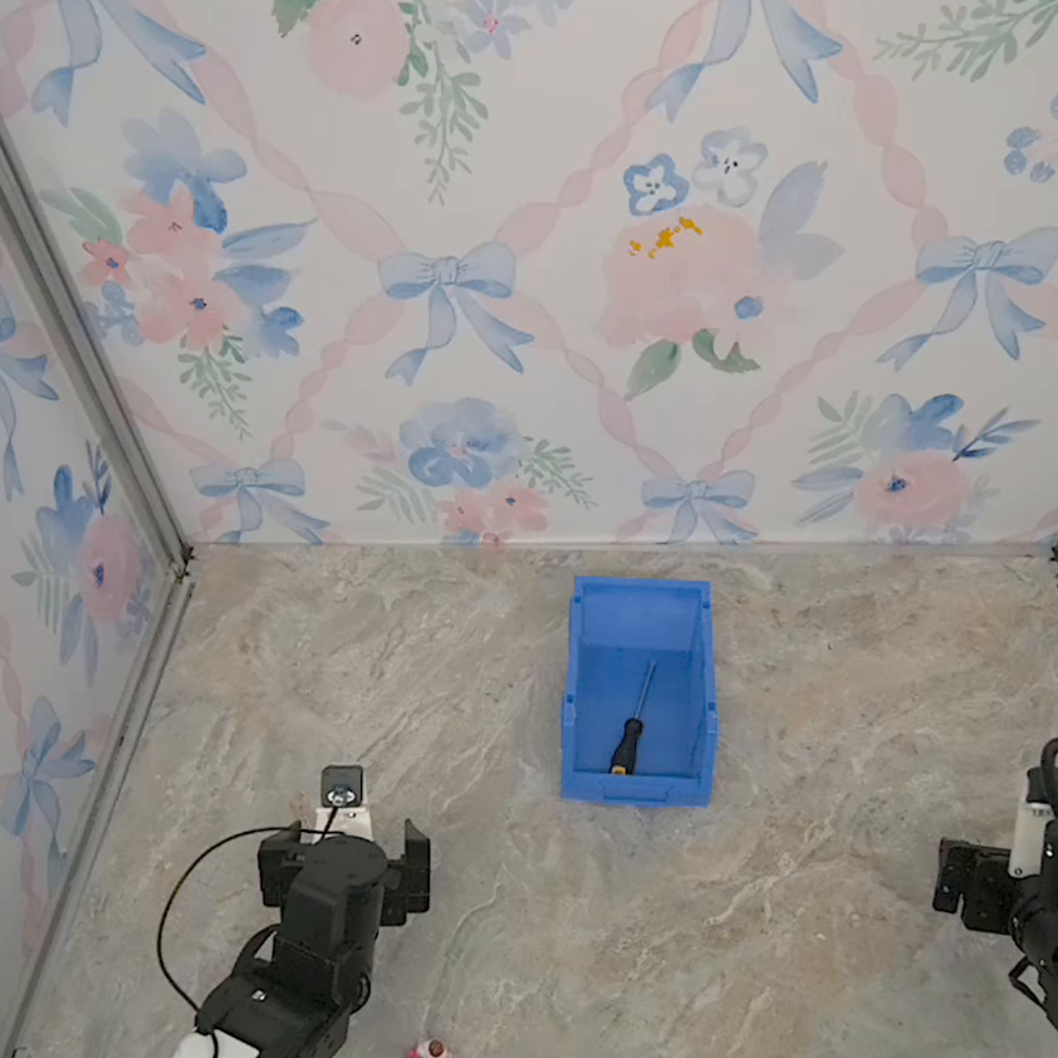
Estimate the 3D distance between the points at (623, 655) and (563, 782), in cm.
22.2
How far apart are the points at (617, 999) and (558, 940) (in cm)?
7.9
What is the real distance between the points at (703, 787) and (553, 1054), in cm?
28.8
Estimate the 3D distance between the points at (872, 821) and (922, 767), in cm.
9.4
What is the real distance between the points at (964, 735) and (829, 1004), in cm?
35.6
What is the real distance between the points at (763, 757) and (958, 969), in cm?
28.1
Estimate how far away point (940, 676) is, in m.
1.102
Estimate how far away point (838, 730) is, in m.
1.053
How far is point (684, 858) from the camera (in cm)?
95.6
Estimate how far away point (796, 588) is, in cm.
118.7
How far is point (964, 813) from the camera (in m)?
0.988
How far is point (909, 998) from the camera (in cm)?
87.3
